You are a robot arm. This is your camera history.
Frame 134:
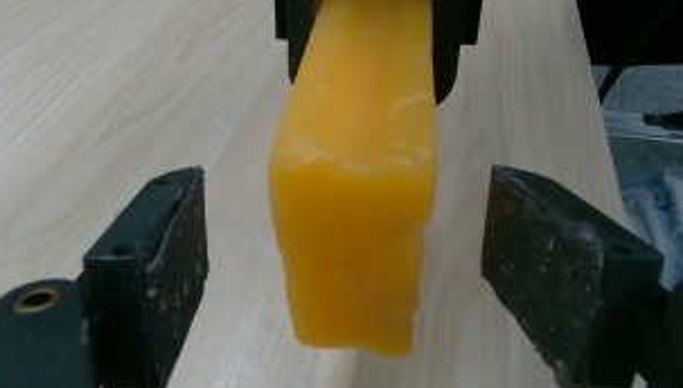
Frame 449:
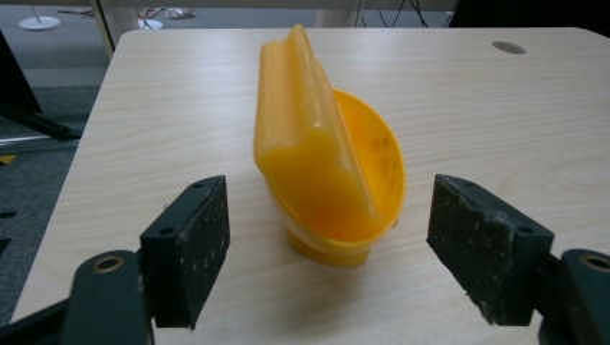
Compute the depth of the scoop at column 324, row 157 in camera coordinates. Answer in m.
around 0.107 m

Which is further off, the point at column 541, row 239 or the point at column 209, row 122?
the point at column 209, row 122

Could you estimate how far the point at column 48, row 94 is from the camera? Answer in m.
around 1.374 m

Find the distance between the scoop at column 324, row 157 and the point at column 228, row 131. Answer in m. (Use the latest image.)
around 0.170 m

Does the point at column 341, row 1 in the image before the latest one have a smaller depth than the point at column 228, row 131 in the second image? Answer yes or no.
yes

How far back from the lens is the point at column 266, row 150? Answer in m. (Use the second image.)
around 0.107 m

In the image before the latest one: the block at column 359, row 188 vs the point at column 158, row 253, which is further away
the block at column 359, row 188

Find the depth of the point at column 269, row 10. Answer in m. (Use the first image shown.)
around 0.369 m

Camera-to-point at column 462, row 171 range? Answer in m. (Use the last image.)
around 0.251 m

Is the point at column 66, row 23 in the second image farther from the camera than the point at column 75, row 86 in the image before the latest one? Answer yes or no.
yes

